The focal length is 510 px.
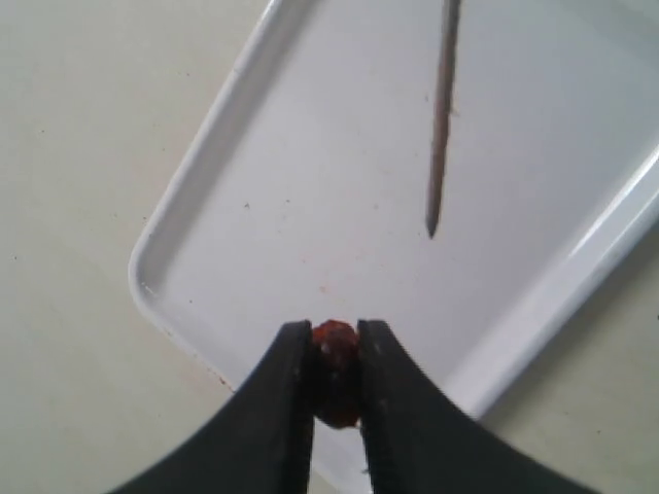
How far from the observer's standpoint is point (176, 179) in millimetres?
273

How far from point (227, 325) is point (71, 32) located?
19.1 centimetres

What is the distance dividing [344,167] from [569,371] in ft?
0.448

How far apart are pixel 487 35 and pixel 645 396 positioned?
167 mm

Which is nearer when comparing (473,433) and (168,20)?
(473,433)

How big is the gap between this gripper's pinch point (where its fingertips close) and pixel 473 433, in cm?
5.2

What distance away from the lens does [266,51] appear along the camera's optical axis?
253mm

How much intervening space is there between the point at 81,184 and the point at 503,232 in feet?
0.782

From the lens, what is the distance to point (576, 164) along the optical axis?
215 mm

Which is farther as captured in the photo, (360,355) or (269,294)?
(269,294)

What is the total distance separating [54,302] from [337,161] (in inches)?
8.12

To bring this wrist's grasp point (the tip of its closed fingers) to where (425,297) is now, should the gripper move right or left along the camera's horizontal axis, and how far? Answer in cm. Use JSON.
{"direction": "right", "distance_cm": 4.5}

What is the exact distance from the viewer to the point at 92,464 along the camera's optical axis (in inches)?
12.78

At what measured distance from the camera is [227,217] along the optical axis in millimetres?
272

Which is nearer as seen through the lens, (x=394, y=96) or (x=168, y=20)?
(x=394, y=96)

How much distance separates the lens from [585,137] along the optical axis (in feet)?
0.697

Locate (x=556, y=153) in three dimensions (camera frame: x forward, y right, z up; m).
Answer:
(0.217, 0.097, 0.030)

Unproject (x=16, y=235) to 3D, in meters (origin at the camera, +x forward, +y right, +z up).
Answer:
(0.325, -0.197, -0.007)

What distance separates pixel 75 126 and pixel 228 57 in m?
0.107

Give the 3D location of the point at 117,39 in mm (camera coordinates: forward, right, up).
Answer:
(285, -117, 103)

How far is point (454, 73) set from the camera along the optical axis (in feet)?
0.744

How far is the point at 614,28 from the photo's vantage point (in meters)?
0.205

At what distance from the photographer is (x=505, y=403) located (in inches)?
9.25

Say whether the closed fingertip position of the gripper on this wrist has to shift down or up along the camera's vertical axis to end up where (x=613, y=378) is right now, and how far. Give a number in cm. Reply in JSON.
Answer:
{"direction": "down", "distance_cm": 3.4}

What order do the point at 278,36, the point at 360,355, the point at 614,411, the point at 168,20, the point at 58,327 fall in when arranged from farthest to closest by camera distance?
the point at 58,327 > the point at 168,20 > the point at 278,36 > the point at 614,411 > the point at 360,355

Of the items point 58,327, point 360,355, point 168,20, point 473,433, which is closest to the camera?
point 473,433

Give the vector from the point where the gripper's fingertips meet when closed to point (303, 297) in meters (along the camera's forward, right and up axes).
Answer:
(0.142, -0.014, -0.006)
